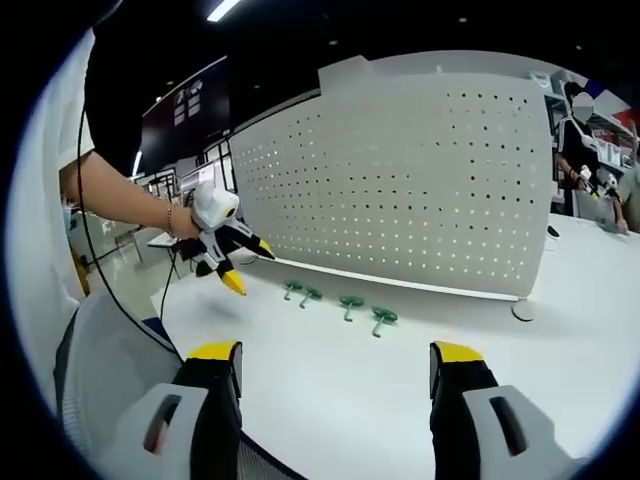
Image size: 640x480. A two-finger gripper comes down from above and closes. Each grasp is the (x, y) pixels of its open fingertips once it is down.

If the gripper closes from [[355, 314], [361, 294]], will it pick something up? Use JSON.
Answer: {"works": true}

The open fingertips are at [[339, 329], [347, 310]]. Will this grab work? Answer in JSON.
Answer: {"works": false, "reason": "misses"}

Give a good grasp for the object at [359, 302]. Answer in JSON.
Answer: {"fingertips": [[333, 301], [371, 303]]}

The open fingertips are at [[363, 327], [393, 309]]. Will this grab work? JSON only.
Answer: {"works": true}

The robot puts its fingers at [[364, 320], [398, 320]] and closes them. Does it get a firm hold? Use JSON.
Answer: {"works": false, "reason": "slips"}

